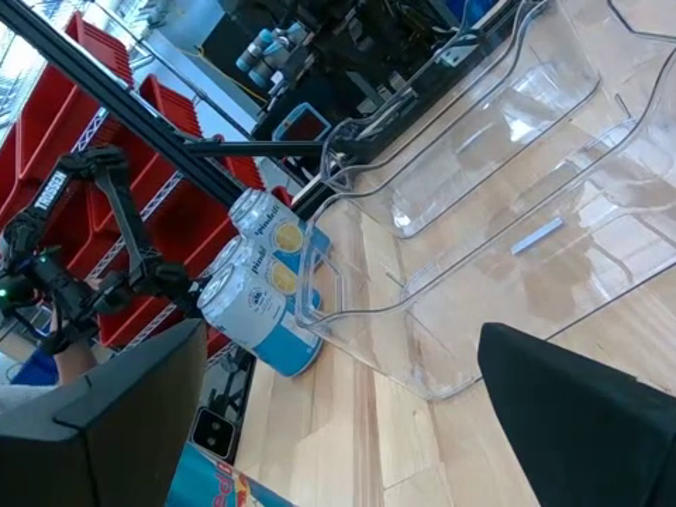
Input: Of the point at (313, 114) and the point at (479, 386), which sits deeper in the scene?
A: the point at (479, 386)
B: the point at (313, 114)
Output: B
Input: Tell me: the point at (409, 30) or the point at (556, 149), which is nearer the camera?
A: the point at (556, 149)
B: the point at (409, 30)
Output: A
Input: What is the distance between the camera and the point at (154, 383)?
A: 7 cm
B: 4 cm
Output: A
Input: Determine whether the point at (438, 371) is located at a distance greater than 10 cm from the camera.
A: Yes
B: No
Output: A
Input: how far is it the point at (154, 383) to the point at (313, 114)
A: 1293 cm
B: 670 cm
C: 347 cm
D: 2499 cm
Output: C
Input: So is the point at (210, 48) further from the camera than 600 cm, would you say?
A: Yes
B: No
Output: B
